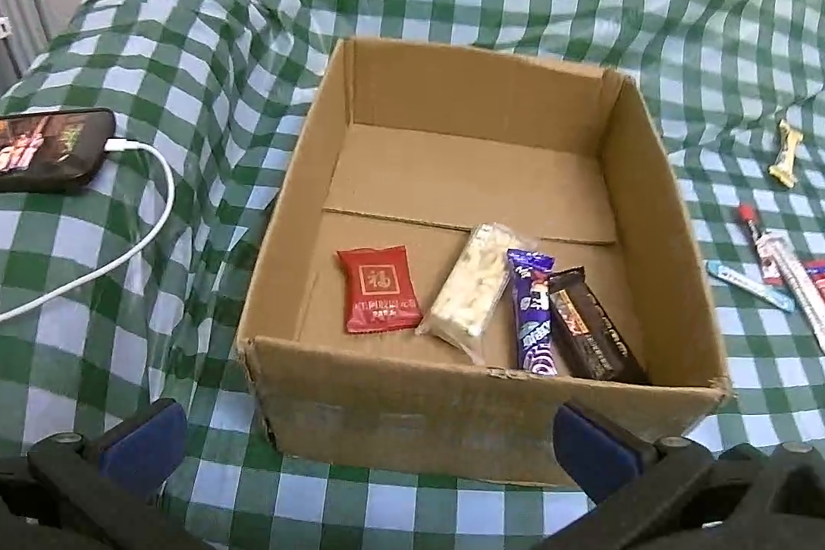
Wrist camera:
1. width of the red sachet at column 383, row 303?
49 mm
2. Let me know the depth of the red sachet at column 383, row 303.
409 mm
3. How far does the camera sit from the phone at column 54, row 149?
329 mm
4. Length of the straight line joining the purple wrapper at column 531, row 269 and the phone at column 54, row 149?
344 mm
